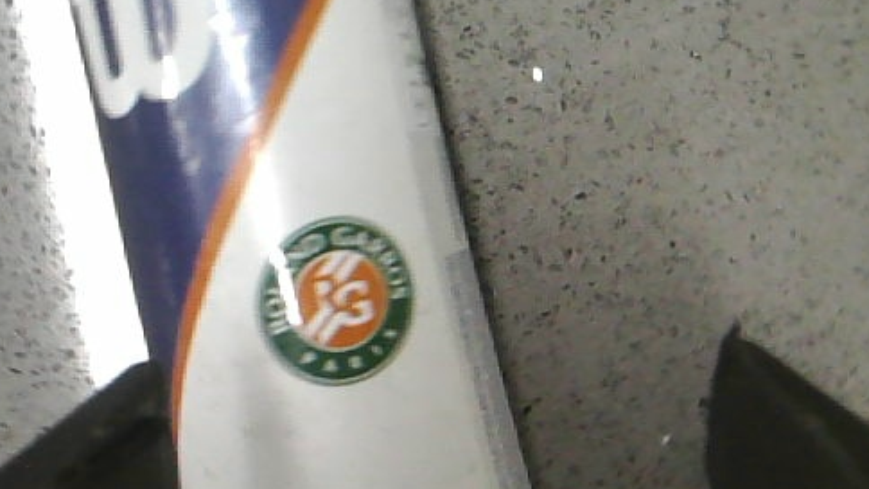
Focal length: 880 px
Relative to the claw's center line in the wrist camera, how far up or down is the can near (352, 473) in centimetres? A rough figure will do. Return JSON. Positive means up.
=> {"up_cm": -3}
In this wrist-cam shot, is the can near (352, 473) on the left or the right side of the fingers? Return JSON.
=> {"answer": "left"}
